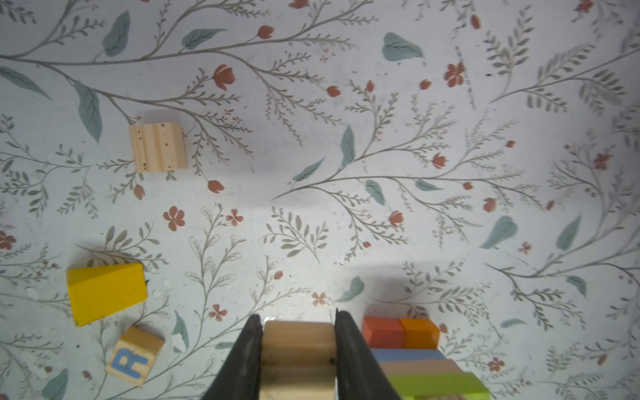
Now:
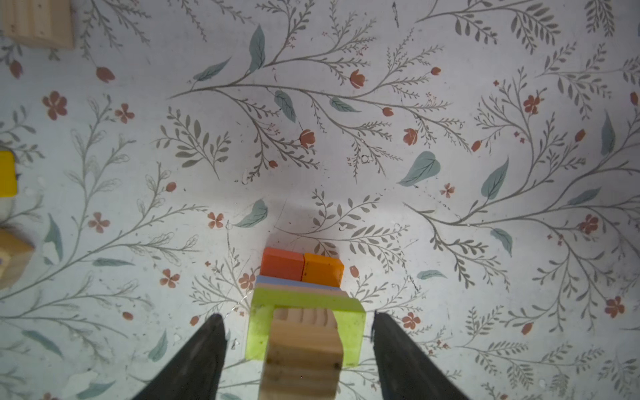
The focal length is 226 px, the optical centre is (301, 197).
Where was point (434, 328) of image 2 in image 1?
[517, 369]
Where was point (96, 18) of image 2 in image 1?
[204, 139]
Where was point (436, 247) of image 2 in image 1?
[516, 298]
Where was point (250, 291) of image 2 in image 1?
hidden
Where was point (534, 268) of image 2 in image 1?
[607, 306]
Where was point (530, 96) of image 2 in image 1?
[599, 154]
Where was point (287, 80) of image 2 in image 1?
[375, 170]
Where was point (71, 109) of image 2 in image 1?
[188, 219]
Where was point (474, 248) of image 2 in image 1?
[551, 295]
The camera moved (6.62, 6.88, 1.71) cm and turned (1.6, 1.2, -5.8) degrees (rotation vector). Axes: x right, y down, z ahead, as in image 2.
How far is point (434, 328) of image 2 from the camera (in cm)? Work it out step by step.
Same point in image 1: (517, 369)
Lens distortion: small, but non-square pixels can throw off triangulation
Estimated depth ≈ 18.5 cm
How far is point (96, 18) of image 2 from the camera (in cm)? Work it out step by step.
Same point in image 1: (204, 139)
Lens distortion: small, but non-square pixels can throw off triangulation
Estimated depth ≈ 15.0 cm
